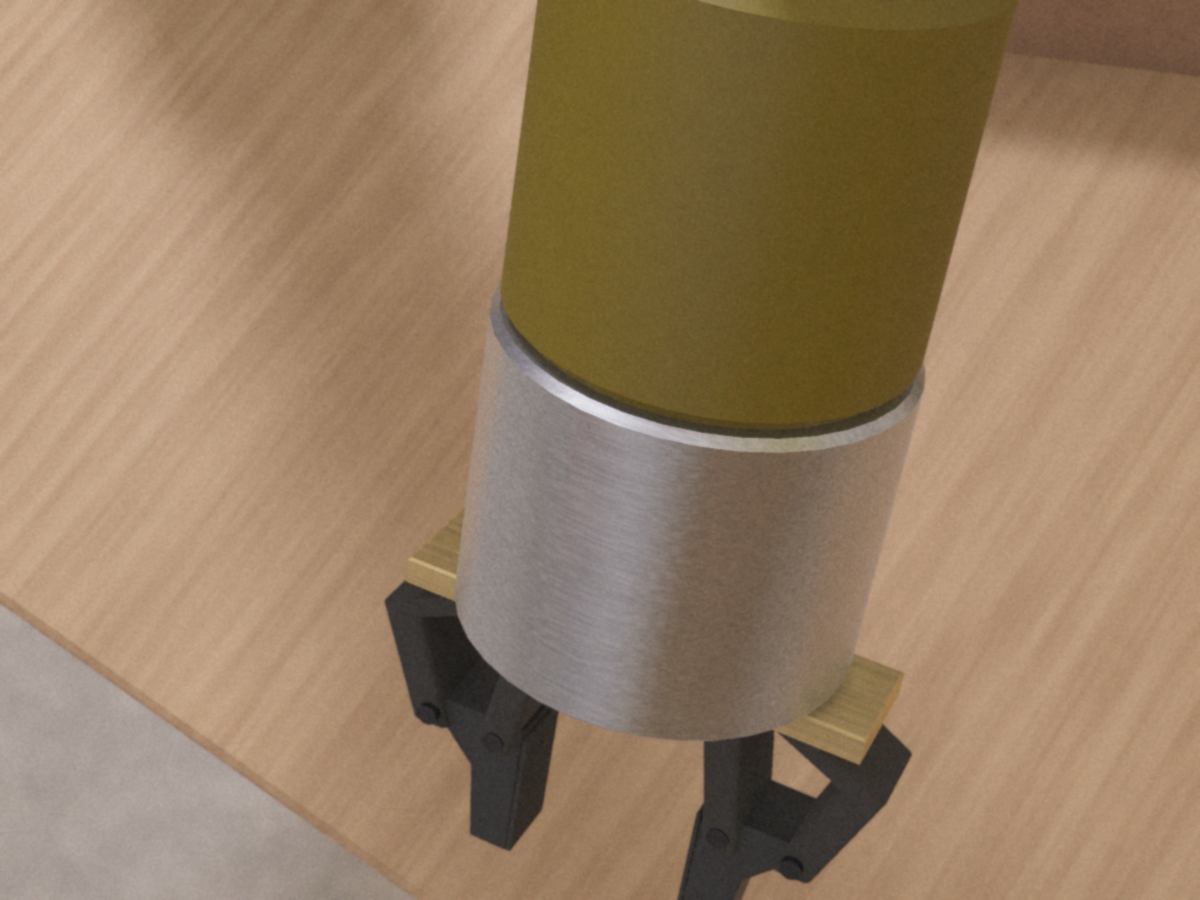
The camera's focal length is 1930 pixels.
Operator: The point at 967,455 — depth? I need it in centimetres.
Robot: Approx. 55.7 cm
Operator: Distance of the point at 521,494 from the lens? I need it in centimetres.
Robot: Approx. 32.1 cm
Operator: From where this photo was taken, how far away is the point at 1003,201? I need it in centimetres.
Robot: Approx. 58.4 cm
Operator: Need depth of the point at 1153,68 from the camera. I need it in centimetres.
Robot: Approx. 59.7 cm
Operator: Tell me the distance from the viewpoint to the point at 468,369. I need it in centimetres.
Robot: Approx. 56.6 cm
Operator: What's the distance to the point at 737,889 from the camera position? I need it in centimetres.
Robot: Approx. 37.5 cm
Operator: How far is the point at 239,501 located from the point at 1003,201? I need it in centimetres.
Robot: Approx. 24.5 cm
